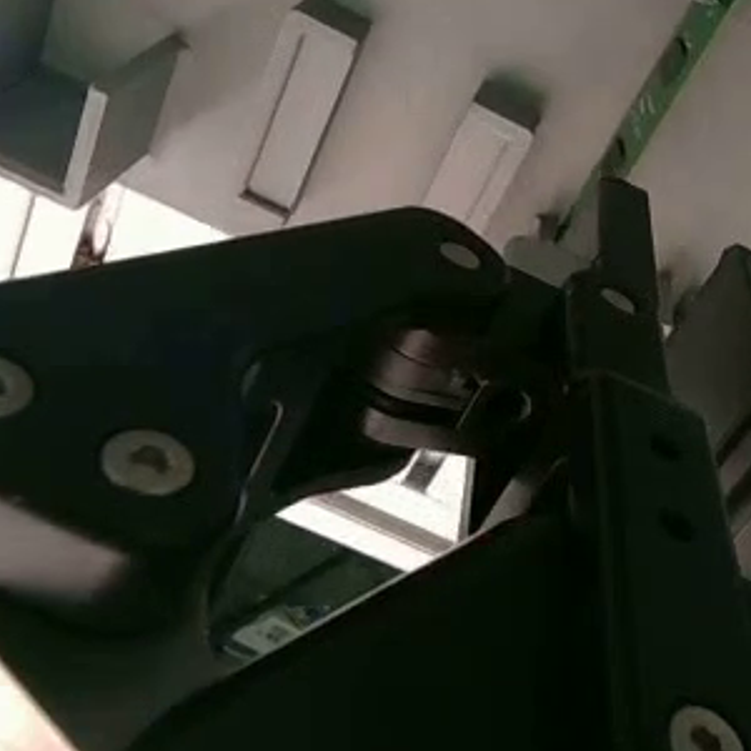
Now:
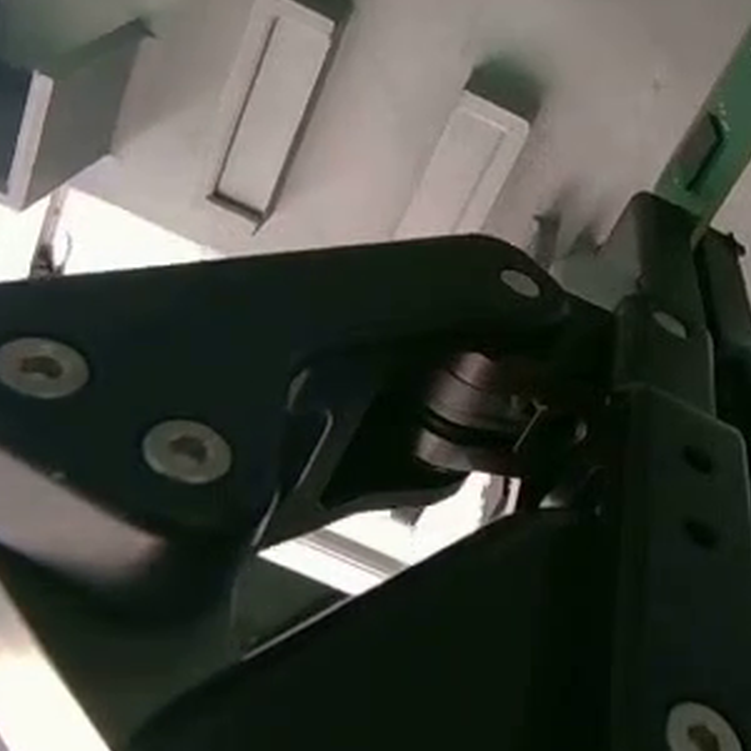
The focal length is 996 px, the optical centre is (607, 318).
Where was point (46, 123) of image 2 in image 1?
[99, 132]
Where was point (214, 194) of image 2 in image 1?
[245, 192]
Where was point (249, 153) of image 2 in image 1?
[277, 156]
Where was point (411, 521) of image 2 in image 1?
[421, 487]
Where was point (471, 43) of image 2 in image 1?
[479, 60]
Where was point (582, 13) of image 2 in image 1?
[580, 33]
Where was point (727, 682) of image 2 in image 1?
on the gripper
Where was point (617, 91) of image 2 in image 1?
[611, 102]
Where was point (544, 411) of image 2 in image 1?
moved
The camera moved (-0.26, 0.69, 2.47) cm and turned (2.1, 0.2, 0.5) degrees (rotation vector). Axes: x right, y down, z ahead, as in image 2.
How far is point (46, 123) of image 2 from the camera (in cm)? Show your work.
Same point in image 1: (99, 132)
Lens distortion: small
Corrected for the turn = (99, 132) rotated by (-2.1, -0.2, -0.5) degrees = (96, 174)
Shift in y = 174 − 123 = 51 px
Pixels from centre = 174 − 318 = -144 px
Depth = (focal length × move down − pixels from centre × move ahead) ÷ shift = (996 × 0.69 − (-144) × 2.47) ÷ 51 = (687.24 − (-355.68)) ÷ 51 = 1042.92 ÷ 51 = 20.4 cm
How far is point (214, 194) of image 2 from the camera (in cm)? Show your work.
Same point in image 1: (245, 192)
Lens distortion: small
Corrected for the turn = (245, 192) rotated by (-2.1, -0.2, -0.5) degrees = (242, 232)
Shift in y = 232 − 194 = 38 px
Pixels from centre = 232 − 318 = -86 px
Depth = (focal length × move down − pixels from centre × move ahead) ÷ shift = (996 × 0.69 − (-86) × 2.47) ÷ 38 = (687.24 − (-212.42)) ÷ 38 = 899.66 ÷ 38 = 23.7 cm
